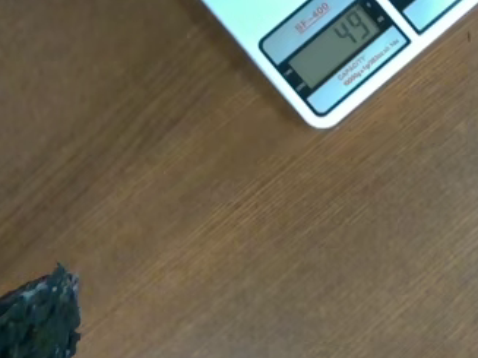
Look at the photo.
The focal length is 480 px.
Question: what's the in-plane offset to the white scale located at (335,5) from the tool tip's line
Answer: I'd say 1.7cm right and 2.2cm up.

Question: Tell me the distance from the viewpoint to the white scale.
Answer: 26.7cm from the camera.

